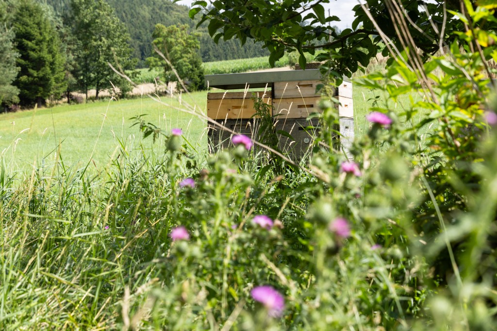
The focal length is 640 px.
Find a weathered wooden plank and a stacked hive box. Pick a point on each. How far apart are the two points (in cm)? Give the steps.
Weathered wooden plank: at (260, 78), depth ≈ 467.2 cm
Stacked hive box: at (284, 108), depth ≈ 486.3 cm
Gap across the image ≈ 28.0 cm
Depth gap = 486.3 - 467.2 = 19.1 cm
Distance = √(gap across the image² + depth gap²) = √(28.0² + 19.1²) = 33.9 cm
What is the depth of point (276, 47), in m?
3.491
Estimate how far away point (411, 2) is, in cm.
334.2
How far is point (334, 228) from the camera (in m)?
2.284
